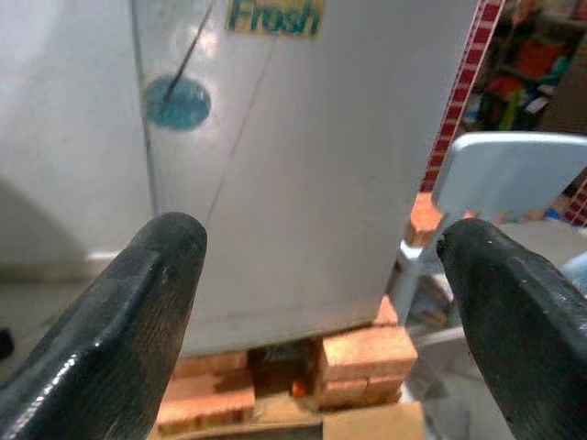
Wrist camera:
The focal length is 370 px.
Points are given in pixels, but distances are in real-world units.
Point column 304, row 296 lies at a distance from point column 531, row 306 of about 649mm.
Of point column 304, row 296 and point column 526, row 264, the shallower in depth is point column 526, row 264.
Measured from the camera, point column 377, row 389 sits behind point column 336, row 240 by 173mm.
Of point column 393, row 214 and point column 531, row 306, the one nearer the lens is point column 531, row 306.
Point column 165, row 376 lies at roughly 78mm from the camera.
